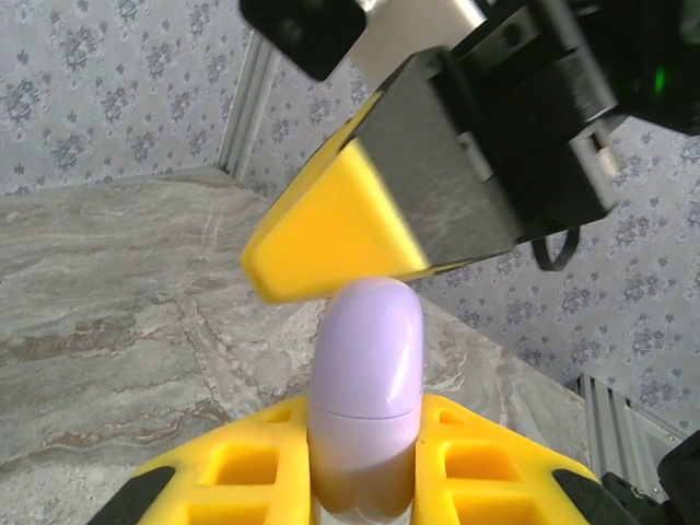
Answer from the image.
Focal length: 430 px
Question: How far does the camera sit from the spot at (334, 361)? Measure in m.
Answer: Depth: 0.073 m.

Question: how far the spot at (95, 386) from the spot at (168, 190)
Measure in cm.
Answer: Estimated: 37.3 cm.

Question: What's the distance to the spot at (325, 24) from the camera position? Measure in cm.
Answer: Its depth is about 14.9 cm.

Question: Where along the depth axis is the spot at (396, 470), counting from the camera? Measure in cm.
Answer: It's about 6.9 cm away.

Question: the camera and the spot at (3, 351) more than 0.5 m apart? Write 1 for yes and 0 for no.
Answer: 0

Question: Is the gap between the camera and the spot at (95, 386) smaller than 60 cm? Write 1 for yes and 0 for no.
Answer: 1

